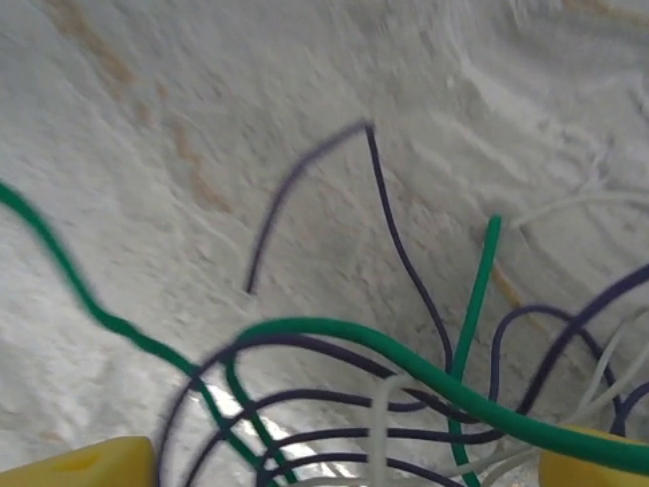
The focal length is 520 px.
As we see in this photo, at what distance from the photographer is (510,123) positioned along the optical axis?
139 millimetres

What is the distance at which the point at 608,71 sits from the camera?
13.3 centimetres

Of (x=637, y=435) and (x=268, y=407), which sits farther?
(x=268, y=407)

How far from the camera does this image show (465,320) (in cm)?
13.9

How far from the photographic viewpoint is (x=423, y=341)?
0.464 feet

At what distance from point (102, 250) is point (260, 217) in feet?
0.178

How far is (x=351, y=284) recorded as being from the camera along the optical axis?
147 millimetres

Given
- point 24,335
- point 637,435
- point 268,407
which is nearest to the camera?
point 637,435

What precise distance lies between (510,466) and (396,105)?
10.2cm

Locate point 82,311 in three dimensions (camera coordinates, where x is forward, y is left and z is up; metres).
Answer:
(0.169, 0.078, -0.022)

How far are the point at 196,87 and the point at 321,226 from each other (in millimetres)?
59

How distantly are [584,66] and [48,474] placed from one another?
5.78 inches

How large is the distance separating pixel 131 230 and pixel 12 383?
0.067m

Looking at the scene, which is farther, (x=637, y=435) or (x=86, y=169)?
(x=86, y=169)

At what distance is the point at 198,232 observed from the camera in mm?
160

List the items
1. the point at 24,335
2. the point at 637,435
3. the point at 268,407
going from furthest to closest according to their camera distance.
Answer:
the point at 24,335, the point at 268,407, the point at 637,435

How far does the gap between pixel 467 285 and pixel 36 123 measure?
14.8 centimetres

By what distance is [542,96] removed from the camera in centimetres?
13.7

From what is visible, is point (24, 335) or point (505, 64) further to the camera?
point (24, 335)

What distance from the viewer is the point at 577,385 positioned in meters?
0.131

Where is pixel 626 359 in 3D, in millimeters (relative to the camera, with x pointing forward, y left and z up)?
(129, -77, -29)

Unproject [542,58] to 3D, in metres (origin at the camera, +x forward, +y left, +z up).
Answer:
(0.138, -0.058, 0.049)

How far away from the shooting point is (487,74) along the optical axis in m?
0.141
